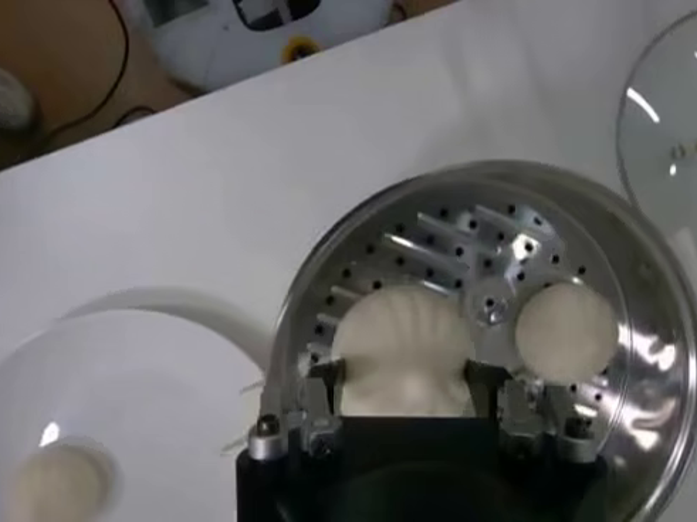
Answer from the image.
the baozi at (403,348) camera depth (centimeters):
22.7
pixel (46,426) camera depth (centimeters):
47.7
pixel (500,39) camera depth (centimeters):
49.6
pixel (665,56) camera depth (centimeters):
51.3
